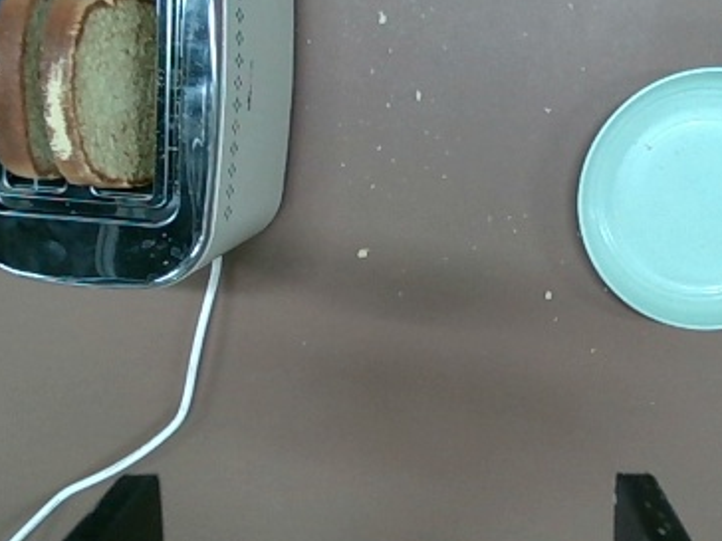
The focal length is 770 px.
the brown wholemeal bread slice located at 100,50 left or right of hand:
left
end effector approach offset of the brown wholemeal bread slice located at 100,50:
246 mm
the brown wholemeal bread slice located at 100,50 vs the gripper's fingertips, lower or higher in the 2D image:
higher
